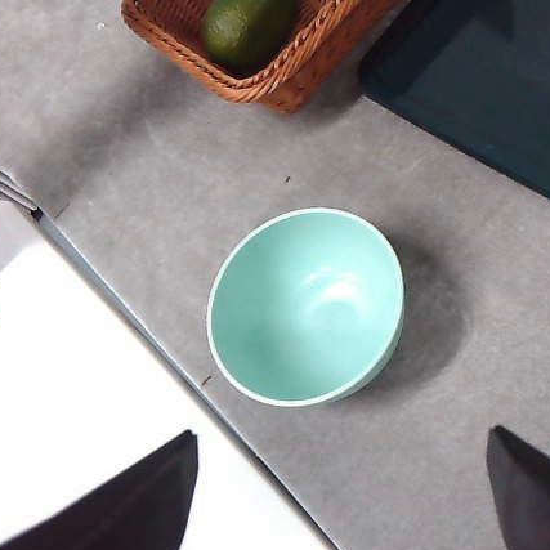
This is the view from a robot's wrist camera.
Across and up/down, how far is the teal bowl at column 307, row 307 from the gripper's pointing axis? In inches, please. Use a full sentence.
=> To line the gripper up with the teal bowl at column 307, row 307 in its own frame, it should move 1 in to the left and 3 in down.
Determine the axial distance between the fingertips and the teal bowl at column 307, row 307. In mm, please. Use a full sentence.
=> The forward distance from the fingertips along the approach axis to the teal bowl at column 307, row 307 is 258 mm.
